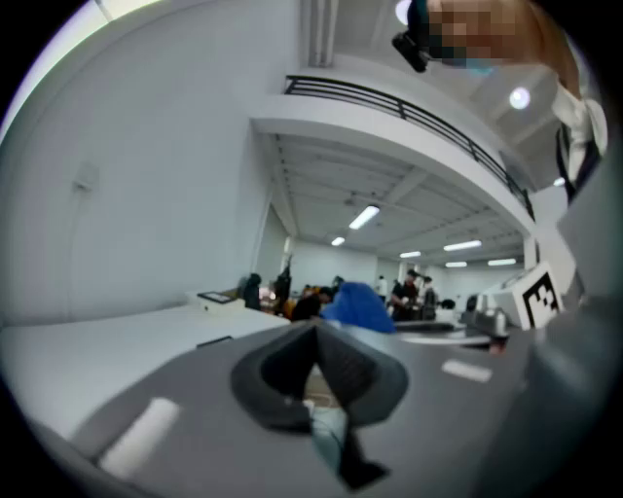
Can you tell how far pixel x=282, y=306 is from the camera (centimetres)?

It's roughly 241 centimetres from the lens.

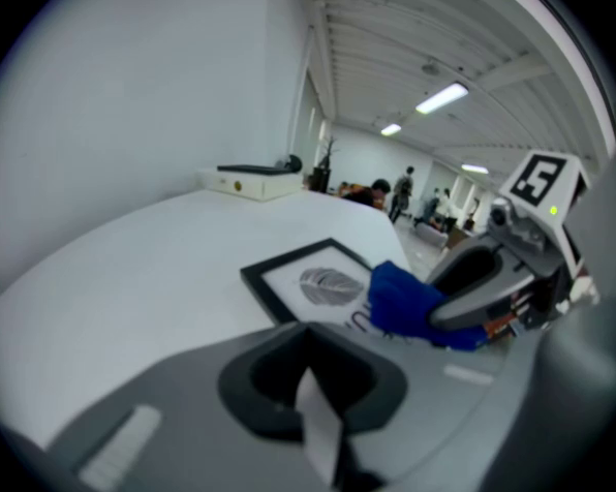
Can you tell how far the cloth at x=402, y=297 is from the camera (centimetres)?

It's roughly 12 centimetres from the lens.

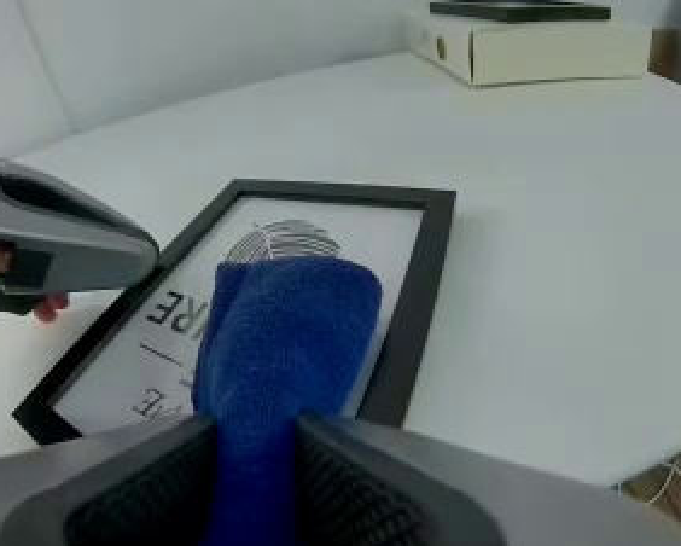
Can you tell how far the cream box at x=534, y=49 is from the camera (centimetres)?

It's roughly 33 centimetres from the lens.

